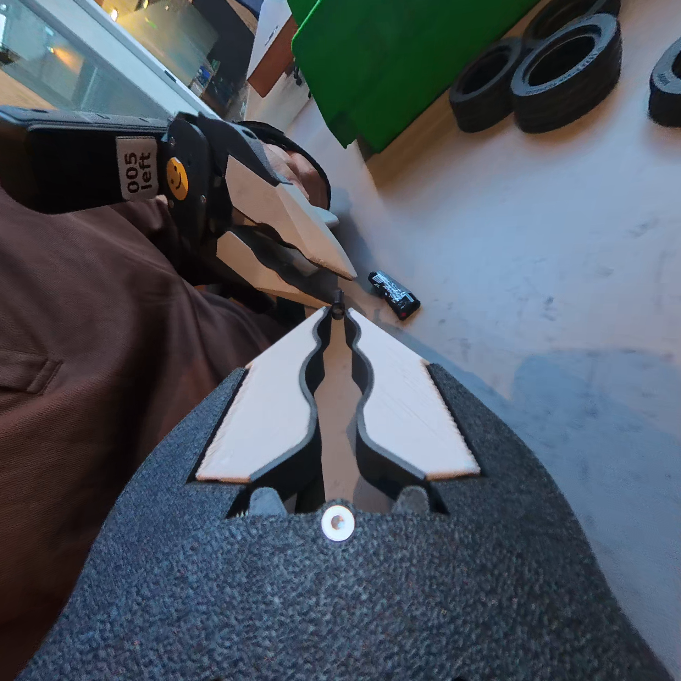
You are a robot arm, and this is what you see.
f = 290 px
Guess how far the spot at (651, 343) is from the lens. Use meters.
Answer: approx. 0.10 meters
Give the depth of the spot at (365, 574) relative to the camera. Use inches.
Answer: approx. 2 inches
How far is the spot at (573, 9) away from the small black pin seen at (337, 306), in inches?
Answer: approx. 9 inches
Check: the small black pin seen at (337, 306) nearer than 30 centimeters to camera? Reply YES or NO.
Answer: YES
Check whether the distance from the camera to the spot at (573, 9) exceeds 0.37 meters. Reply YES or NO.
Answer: NO
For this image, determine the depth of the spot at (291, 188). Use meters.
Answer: approx. 0.16 meters
